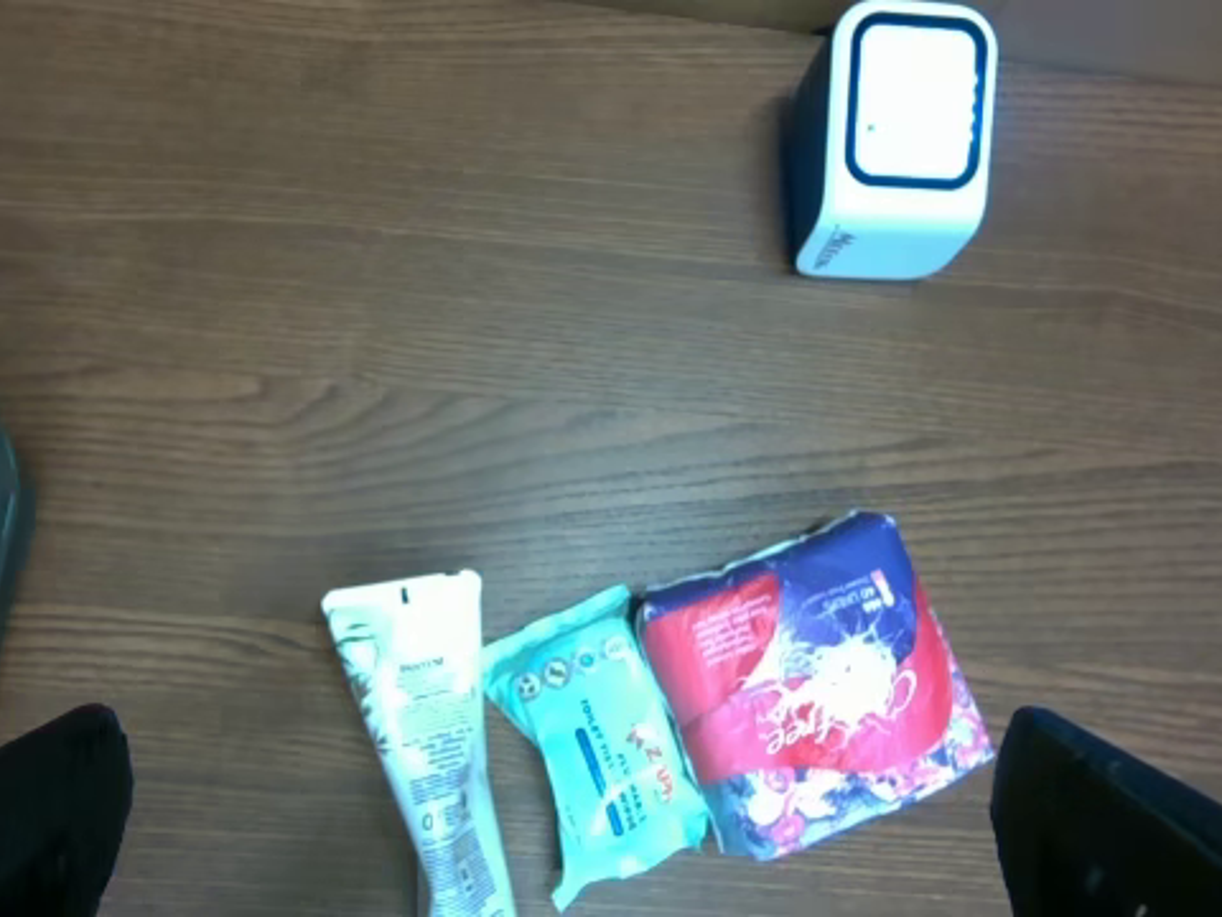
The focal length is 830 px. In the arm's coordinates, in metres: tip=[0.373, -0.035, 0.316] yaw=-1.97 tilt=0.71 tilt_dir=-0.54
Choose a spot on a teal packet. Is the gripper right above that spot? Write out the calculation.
Teal packet: pixel (571, 683)
Spot straight below the gripper: (466, 685)
Error right in the picture ≈ 0.049 m
Error up in the picture ≈ 0.001 m
Picture right, in the arm's axes = (cos(yaw), sin(yaw)) = (cos(-1.97), sin(-1.97)) = (-0.389, -0.921)
Picture up, in the arm's axes = (-sin(yaw), cos(yaw)) = (0.921, -0.389)
Move = error right × picture right + error up × picture up = 0.049 × (-0.389, -0.921) + 0.001 × (0.921, -0.389) = (-0.018, -0.046) m
Target = tip + move = (0.373, -0.035) + (-0.018, -0.046) = (0.355, -0.081) m
Distance to move = √((-0.018)² + (-0.046)²) = 0.049 m
Lined up (within 0.02 m)? 0.049 ≥ 0.02, so no
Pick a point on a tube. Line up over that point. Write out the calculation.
Tube: pixel (406, 622)
Spot straight below the gripper: (466, 685)
Error right in the picture ≈ -0.029 m
Error up in the picture ≈ 0.028 m
Picture right, in the arm's axes = (cos(yaw), sin(yaw)) = (cos(-1.97), sin(-1.97)) = (-0.389, -0.921)
Picture up, in the arm's axes = (-sin(yaw), cos(yaw)) = (0.921, -0.389)
Move = error right × picture right + error up × picture up = -0.029 × (-0.389, -0.921) + 0.028 × (0.921, -0.389) = (0.037, 0.016) m
Target = tip + move = (0.373, -0.035) + (0.037, 0.016) = (0.410, -0.019) m
Distance to move = √(0.037² + 0.016²) = 0.040 m
Lined up to begin with (within 0.02 m)? 0.040 ≥ 0.02, so no
